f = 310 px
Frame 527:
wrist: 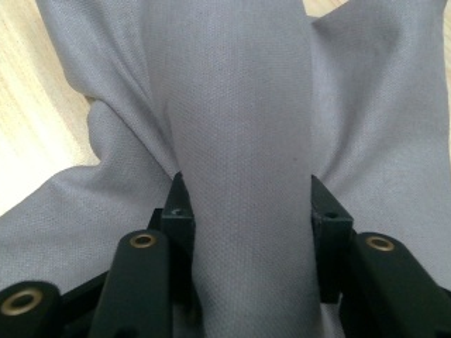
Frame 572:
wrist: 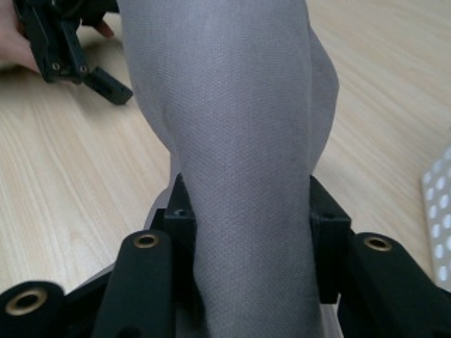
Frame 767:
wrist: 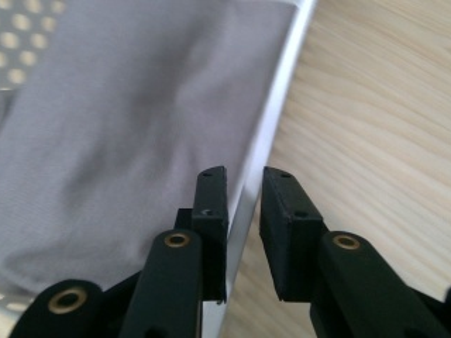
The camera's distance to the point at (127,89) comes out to 20 cm.
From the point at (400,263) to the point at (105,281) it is 17 cm.
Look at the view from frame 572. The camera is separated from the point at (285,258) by 7 cm.
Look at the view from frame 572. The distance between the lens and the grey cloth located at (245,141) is 8 cm.
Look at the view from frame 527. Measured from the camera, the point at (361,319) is 6 cm away.
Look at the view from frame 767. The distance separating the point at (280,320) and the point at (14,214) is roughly 16 cm.
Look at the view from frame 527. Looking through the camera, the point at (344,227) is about 7 cm away.
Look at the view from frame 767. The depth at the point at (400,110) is 20 cm.
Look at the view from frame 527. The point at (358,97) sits 13 cm from the camera.
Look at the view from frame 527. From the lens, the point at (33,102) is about 12 cm away.
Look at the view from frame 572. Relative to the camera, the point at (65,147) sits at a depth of 27 cm.
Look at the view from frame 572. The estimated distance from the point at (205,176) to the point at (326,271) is 4 cm.
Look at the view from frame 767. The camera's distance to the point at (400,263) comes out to 17 cm.
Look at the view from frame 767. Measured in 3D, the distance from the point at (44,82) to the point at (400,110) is 23 cm.
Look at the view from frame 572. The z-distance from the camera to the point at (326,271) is 8 cm.
